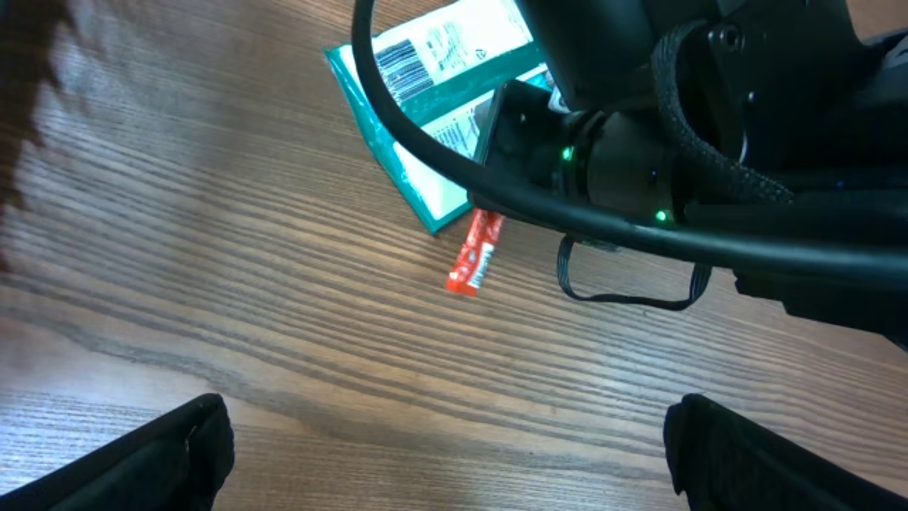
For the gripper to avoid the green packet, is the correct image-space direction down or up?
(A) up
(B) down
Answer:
(B) down
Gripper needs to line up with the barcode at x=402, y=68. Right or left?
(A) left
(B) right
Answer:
(A) left
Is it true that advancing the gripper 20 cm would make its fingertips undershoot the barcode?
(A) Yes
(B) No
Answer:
(A) Yes
